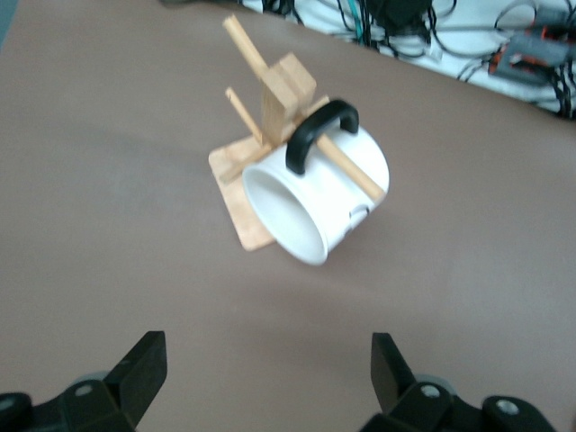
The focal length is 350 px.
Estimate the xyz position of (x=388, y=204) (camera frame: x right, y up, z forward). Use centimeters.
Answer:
(15.5, 2.4, 55.4)

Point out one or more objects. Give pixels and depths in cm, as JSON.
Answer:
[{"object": "cup", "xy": [333, 193], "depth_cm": 24.8}]

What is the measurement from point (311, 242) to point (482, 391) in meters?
0.429

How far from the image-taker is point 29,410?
0.100 metres

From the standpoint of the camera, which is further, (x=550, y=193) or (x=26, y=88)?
(x=550, y=193)

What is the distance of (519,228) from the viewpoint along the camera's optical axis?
1.854ft

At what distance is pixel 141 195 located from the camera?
52.9cm

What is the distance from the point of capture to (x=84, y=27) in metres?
0.546

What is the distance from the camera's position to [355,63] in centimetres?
57.1

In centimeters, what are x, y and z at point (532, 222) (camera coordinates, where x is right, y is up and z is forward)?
(39.6, -0.5, 56.7)

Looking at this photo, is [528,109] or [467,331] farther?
[528,109]

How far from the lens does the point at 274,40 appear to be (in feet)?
1.852

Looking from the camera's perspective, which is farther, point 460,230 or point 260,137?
point 460,230

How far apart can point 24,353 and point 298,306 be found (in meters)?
0.399

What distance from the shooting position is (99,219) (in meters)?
0.522

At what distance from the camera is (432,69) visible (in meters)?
0.583

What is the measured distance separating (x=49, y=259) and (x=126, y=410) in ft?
1.632

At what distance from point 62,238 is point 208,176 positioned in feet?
0.767
